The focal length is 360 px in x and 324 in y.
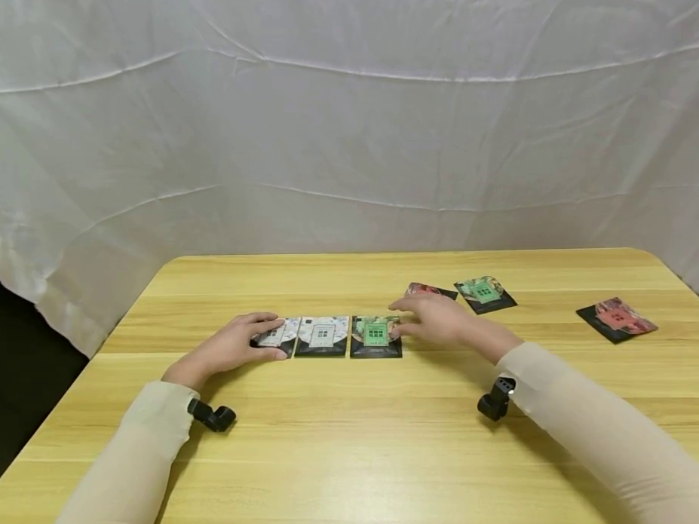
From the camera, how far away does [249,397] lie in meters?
0.517

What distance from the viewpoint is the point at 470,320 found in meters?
0.460

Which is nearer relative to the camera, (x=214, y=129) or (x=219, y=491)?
(x=219, y=491)

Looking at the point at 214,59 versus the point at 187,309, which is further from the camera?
the point at 187,309

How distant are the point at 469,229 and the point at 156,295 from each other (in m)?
0.627

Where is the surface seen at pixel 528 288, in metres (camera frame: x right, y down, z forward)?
(0.330, 0.054, 0.644)

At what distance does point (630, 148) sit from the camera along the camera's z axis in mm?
569

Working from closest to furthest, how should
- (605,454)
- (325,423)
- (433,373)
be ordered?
(605,454), (325,423), (433,373)

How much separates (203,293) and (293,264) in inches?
7.09

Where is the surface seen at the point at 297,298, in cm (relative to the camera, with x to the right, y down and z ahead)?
(-9.6, 7.6, 67.9)

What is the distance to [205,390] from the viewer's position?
1.768 feet

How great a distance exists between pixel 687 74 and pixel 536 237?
1.134 ft

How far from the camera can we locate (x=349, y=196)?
69.0 cm

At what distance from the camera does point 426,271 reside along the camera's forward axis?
0.706 meters

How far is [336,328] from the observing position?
60.2 cm

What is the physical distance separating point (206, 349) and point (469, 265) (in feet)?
1.629

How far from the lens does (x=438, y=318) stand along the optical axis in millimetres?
483

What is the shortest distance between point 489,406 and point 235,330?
36.1 cm

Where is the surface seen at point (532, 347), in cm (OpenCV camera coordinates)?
(21.3, 10.9, 40.5)

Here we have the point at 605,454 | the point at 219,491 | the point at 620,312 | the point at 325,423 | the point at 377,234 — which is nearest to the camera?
the point at 605,454

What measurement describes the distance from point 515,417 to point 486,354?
0.362 feet

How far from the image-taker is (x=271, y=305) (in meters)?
0.666

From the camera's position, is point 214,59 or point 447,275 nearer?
point 214,59
